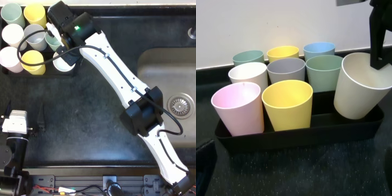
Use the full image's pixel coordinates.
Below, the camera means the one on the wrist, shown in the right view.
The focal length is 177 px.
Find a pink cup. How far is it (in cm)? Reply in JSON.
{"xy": [237, 108], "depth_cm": 24.6}
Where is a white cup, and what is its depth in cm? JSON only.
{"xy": [362, 87], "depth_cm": 22.4}
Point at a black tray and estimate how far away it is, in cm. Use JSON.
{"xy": [300, 136], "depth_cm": 27.4}
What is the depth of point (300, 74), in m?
0.34
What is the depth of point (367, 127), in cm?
26.9
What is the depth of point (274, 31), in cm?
46.2
